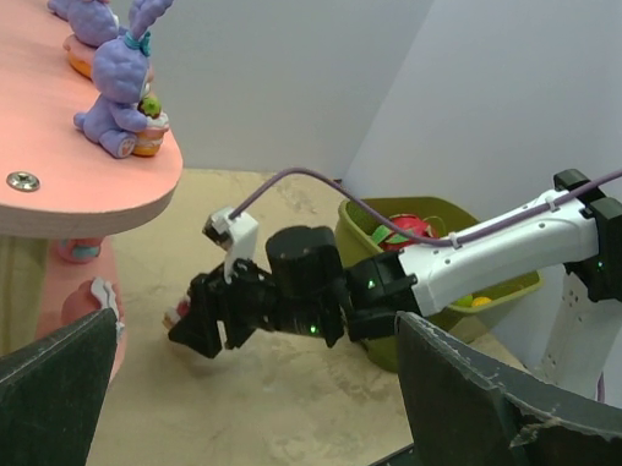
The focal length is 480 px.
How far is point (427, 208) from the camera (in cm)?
98.3
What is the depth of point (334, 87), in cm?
112.0
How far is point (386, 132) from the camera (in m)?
1.230
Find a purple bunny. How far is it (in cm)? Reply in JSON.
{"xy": [115, 121], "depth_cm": 25.5}
